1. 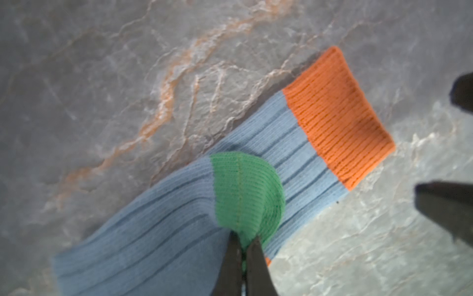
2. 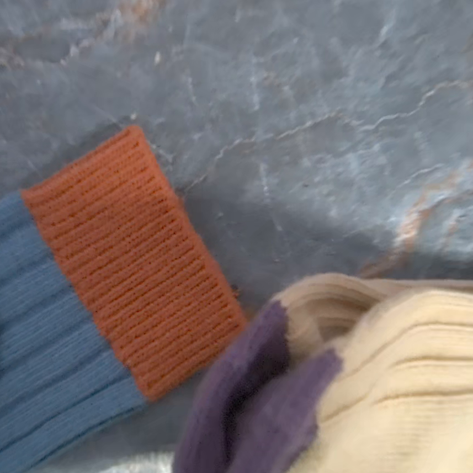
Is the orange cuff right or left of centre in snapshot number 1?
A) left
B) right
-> B) right
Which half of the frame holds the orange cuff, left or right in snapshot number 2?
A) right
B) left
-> B) left
